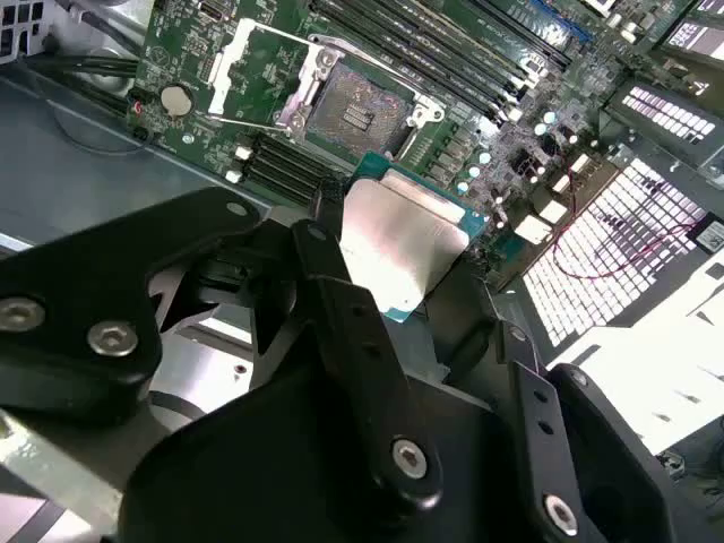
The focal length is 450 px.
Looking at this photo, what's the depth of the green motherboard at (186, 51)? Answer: It's 28.9 centimeters away.
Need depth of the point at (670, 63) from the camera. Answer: Approximately 25.5 centimeters.
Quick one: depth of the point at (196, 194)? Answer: It's roughly 10.1 centimeters from the lens.
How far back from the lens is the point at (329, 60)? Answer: I'd estimate 28.6 centimeters.
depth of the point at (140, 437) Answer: Somewhere near 6.1 centimeters.
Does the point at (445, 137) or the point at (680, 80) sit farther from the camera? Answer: It would be the point at (445, 137).
